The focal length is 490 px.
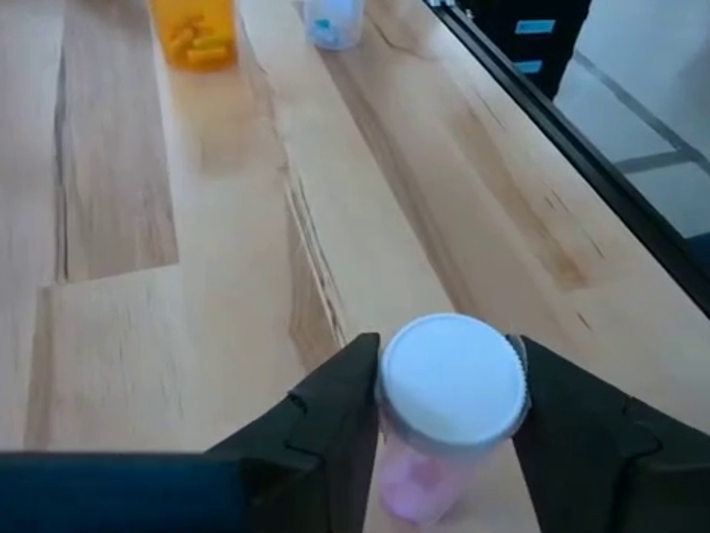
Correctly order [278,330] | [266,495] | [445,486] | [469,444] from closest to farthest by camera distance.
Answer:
[266,495], [469,444], [445,486], [278,330]

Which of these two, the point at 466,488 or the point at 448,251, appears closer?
the point at 466,488

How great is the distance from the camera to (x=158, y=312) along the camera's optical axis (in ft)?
0.544

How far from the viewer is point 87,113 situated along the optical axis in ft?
0.772

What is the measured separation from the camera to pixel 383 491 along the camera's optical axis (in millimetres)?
128

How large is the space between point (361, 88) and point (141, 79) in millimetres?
110

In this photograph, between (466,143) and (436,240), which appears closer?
(436,240)

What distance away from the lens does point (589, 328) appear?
167 mm

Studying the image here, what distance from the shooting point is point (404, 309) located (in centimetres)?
17.0

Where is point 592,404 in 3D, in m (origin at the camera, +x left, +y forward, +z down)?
(-0.035, 0.069, 0.020)

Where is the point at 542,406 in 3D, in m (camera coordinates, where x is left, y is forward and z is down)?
(-0.032, 0.080, 0.024)

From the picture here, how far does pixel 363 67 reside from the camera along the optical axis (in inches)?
10.95

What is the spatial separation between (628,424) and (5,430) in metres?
0.153

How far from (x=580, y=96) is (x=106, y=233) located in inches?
79.68

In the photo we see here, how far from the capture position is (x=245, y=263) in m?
0.181

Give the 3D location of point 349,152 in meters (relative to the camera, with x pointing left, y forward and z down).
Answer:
(0.002, 0.226, -0.052)

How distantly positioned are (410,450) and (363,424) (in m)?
0.019

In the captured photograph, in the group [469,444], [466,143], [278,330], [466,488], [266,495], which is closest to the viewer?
[266,495]

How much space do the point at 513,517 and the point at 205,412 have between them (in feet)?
0.296

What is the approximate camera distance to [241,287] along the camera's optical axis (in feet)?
0.569

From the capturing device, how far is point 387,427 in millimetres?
93

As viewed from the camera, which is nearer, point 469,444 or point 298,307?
point 469,444

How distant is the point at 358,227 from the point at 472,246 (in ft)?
0.149
